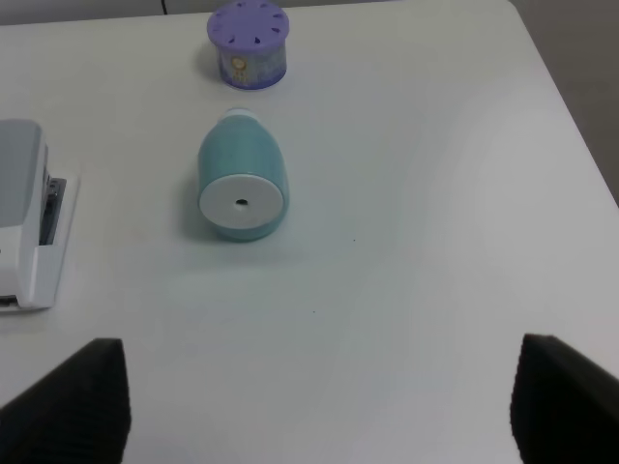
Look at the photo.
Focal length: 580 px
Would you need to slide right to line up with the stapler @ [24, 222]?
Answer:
no
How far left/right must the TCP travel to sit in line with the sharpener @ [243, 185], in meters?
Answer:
0.047 meters left.
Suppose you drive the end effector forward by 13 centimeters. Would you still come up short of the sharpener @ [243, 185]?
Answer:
yes
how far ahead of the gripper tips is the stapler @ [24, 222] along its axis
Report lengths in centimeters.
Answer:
Roughly 27.0 centimeters ahead of the tips.
